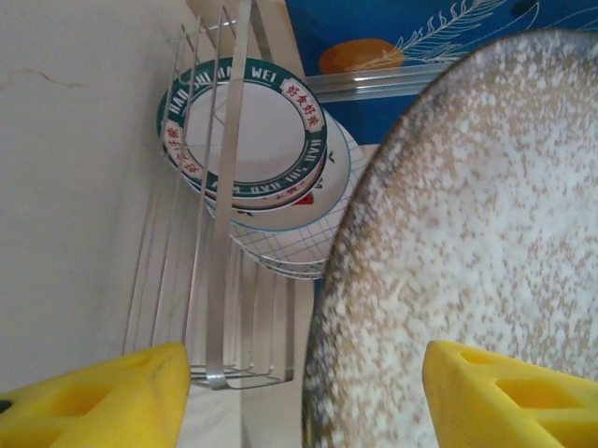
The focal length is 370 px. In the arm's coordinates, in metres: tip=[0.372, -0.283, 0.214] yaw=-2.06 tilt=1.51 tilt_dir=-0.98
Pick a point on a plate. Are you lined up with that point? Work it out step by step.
Plate: at (467, 261)
Where the gripper would land if lowered straight down: (305, 360)
Error right in the picture: about 0.024 m
Error up in the picture: about 0.038 m
Picture right, in the arm's axes = (cos(yaw), sin(yaw)) = (cos(-2.06), sin(-2.06)) = (-0.470, -0.883)
Picture up, in the arm's axes = (-sin(yaw), cos(yaw)) = (0.883, -0.470)
Move = error right * picture right + error up * picture up = 0.024 * (-0.470, -0.883) + 0.038 * (0.883, -0.470) = (0.022, -0.039) m
New position = tip + move = (0.372, -0.283) + (0.022, -0.039) = (0.394, -0.322) m
Distance to move = sqrt(0.022^2 + (-0.039)^2) = 0.045 m
Lined up (within 0.02 m)? 0.045 >= 0.02, so no
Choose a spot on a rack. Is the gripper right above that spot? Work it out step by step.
Rack: at (220, 234)
Where the gripper would land if lowered straight down: (305, 360)
Error right in the picture: about 0.129 m, ignoring height (the point only appears left of the landing spot because of the viewpoint)
Error up in the picture: about 0.133 m
Picture right, in the arm's axes = (cos(yaw), sin(yaw)) = (cos(-2.06), sin(-2.06)) = (-0.470, -0.883)
Picture up, in the arm's axes = (-sin(yaw), cos(yaw)) = (0.883, -0.470)
Move = error right * picture right + error up * picture up = 0.129 * (-0.470, -0.883) + 0.133 * (0.883, -0.470) = (0.057, -0.176) m
New position = tip + move = (0.372, -0.283) + (0.057, -0.176) = (0.429, -0.459) m
Distance to move = sqrt(0.057^2 + (-0.176)^2) = 0.185 m
Lined up (within 0.02 m)? 0.185 >= 0.02, so no
